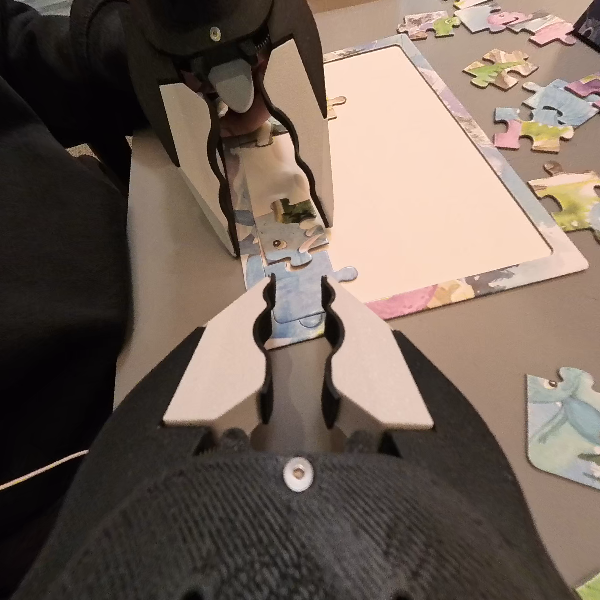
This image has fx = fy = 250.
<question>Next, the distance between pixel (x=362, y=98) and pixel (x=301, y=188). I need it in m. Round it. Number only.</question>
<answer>0.12</answer>
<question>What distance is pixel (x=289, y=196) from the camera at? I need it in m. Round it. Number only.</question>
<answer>0.21</answer>
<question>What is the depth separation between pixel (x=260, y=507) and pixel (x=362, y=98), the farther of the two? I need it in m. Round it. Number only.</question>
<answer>0.20</answer>
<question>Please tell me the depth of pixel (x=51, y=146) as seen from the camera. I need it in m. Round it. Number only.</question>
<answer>0.19</answer>
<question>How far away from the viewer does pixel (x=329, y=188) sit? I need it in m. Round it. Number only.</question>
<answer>0.17</answer>
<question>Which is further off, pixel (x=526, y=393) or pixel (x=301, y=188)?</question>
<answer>pixel (x=301, y=188)</answer>
